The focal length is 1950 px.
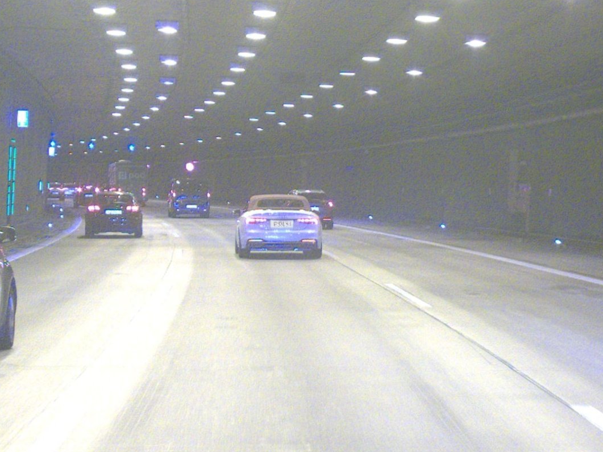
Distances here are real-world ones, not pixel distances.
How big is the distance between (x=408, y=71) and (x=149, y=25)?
14.9 meters

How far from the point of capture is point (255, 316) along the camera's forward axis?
2335cm

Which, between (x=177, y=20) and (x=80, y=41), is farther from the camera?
(x=80, y=41)

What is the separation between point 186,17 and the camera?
42.0 metres

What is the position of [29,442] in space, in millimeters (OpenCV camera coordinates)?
(-1634, 1298, 11736)

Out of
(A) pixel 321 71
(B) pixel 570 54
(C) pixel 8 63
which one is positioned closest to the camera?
(B) pixel 570 54

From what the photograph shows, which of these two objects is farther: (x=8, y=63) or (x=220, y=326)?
(x=8, y=63)

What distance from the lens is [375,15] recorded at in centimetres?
3902

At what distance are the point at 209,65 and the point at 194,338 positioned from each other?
131 ft

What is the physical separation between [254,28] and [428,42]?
14.7 feet

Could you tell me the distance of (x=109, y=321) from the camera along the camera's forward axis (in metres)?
22.2

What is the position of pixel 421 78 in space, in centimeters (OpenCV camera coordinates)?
(374, -459, 6067)

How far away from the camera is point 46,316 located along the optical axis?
76.2 feet

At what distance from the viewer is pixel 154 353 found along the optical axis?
17976 mm

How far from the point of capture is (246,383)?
50.1 ft

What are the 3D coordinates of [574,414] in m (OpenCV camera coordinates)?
(1.86, 1.28, 13.26)

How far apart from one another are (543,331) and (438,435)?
29.5 feet

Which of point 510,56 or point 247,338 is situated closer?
point 247,338

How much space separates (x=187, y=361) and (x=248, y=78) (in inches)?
1803

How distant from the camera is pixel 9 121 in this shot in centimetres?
5329

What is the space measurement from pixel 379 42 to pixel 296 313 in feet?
77.3

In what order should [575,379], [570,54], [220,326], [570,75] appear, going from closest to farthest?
[575,379], [220,326], [570,54], [570,75]

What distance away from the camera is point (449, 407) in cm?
1364
